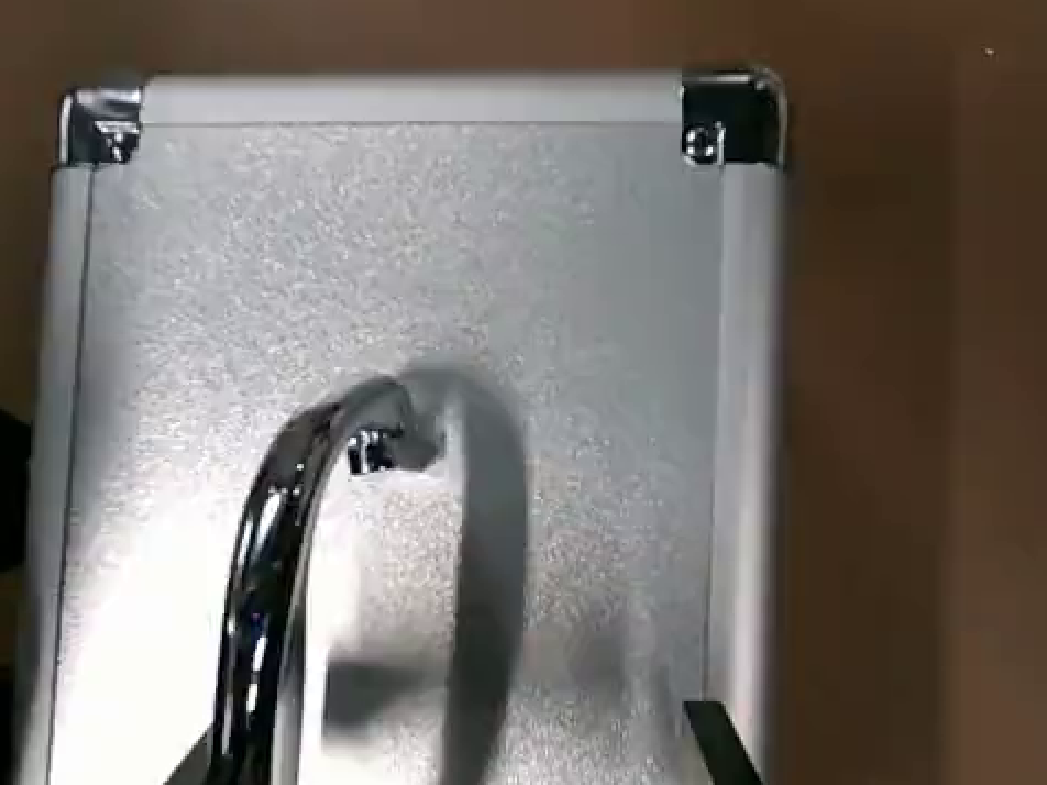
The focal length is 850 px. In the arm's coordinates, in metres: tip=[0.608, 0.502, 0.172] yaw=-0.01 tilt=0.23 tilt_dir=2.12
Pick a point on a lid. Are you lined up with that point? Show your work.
Lid: pixel (403, 489)
Spot straight below the gripper: (487, 710)
Error right in the image ≈ -0.016 m
Error up in the image ≈ 0.042 m
Image right, in the arm's axes = (cos(yaw), sin(yaw)) = (cos(-0.01), sin(-0.01)) = (1.000, -0.010)
Image up, in the arm's axes = (-sin(yaw), cos(yaw)) = (0.010, 1.000)
Move = error right · image right + error up · image up = -0.016 · (1.000, -0.010) + 0.042 · (0.010, 1.000) = (-0.016, 0.042) m
Goal = tip + move = (0.608, 0.502) + (-0.016, 0.042) = (0.592, 0.544) m
Distance to move = √((-0.016)² + 0.042²) = 0.045 m
Lined up (within 0.02 m)? 0.045 ≥ 0.02, so no
